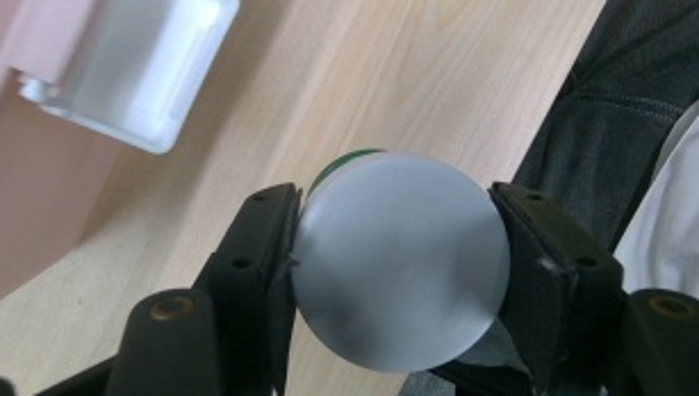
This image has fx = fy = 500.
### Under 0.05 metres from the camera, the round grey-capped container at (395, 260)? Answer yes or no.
No.

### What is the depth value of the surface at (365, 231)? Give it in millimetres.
About 87 millimetres from the camera.

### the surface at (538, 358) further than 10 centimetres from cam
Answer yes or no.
No.

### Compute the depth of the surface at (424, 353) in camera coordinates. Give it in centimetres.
The depth is 9.2 centimetres.

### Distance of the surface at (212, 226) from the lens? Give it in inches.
That's 9.1 inches.

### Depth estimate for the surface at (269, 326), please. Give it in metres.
It's roughly 0.075 metres from the lens.

